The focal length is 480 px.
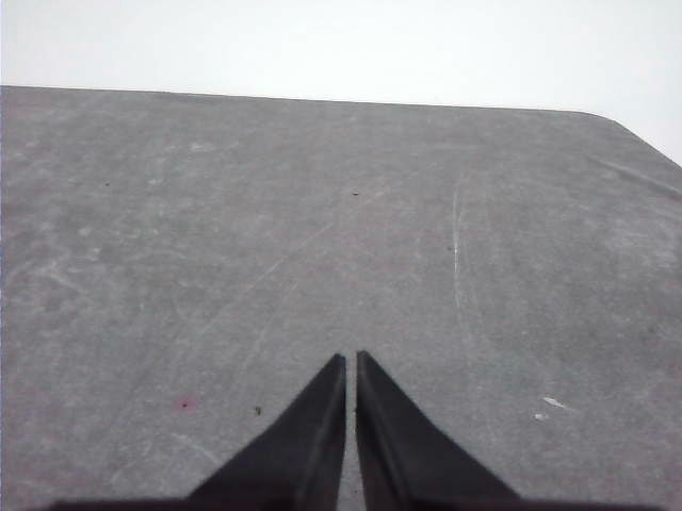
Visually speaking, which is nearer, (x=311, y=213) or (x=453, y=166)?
(x=311, y=213)

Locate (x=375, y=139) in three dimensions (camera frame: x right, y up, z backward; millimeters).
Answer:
(30, 136, -575)

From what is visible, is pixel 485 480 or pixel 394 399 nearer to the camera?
pixel 485 480

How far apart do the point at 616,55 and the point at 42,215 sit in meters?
0.710

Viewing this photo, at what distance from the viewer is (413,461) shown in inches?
2.96

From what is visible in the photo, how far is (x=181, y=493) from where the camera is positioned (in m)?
0.209

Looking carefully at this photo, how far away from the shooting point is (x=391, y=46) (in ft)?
2.144

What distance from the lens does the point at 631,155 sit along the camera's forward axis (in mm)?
577

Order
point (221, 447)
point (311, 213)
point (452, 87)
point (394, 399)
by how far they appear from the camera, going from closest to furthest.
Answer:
point (394, 399), point (221, 447), point (311, 213), point (452, 87)

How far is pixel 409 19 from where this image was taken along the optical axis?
636mm

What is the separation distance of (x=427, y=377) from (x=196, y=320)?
0.474 feet

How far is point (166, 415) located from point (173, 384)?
20 millimetres

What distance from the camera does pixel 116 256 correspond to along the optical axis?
1.150ft

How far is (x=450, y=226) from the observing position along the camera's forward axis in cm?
41.5

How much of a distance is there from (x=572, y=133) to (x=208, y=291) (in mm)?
527

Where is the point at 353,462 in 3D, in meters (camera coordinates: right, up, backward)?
(0.001, -0.098, -0.228)

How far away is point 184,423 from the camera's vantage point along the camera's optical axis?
0.238m

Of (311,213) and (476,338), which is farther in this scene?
(311,213)

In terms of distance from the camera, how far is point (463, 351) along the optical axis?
291mm

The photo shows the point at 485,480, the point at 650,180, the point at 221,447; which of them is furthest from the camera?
the point at 650,180

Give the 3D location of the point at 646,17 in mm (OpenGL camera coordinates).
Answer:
(389, 312, -633)

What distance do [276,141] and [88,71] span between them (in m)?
0.323

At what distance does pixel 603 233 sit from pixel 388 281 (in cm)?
21.0
